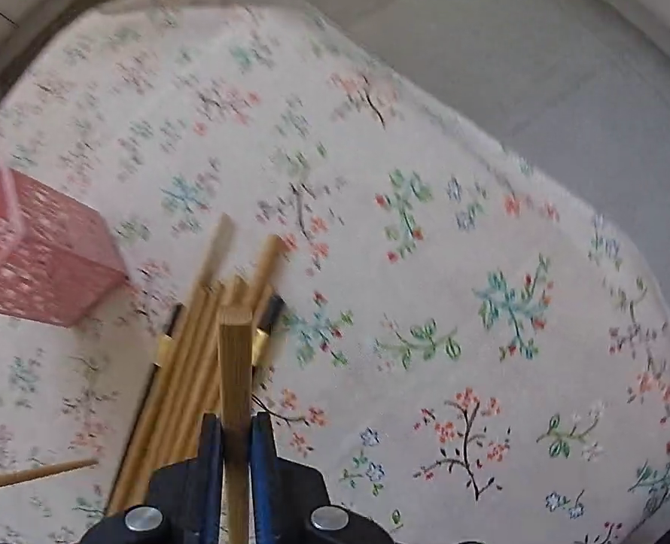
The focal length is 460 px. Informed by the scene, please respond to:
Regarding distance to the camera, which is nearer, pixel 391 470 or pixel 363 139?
pixel 391 470

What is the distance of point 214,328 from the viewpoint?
269 mm

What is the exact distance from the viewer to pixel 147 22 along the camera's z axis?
0.368 m

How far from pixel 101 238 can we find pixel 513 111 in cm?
49.9

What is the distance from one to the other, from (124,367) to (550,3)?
736 mm

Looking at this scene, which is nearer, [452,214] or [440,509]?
[440,509]

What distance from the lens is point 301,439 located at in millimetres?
239

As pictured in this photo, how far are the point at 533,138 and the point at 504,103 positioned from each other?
6.0 centimetres

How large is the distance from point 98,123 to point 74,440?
0.880 feet

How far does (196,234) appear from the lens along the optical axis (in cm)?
29.3

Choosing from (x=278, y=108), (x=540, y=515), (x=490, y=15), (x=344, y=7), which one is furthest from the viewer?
(x=344, y=7)

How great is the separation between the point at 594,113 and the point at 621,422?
461 millimetres

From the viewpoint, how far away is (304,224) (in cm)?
27.4

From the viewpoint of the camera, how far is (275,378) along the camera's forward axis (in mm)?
253

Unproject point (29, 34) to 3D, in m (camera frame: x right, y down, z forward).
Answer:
(-0.729, -0.639, 0.883)

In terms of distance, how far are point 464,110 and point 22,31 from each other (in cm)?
105.1

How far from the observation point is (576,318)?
0.719ft

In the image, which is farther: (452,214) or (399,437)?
(452,214)

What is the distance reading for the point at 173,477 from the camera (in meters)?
0.085

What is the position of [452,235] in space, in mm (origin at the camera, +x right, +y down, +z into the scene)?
(64, -20, 249)

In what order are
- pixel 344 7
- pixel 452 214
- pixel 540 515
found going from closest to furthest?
pixel 540 515
pixel 452 214
pixel 344 7

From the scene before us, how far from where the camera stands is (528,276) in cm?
23.2

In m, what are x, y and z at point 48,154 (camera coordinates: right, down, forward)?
(-0.257, -0.116, 0.361)
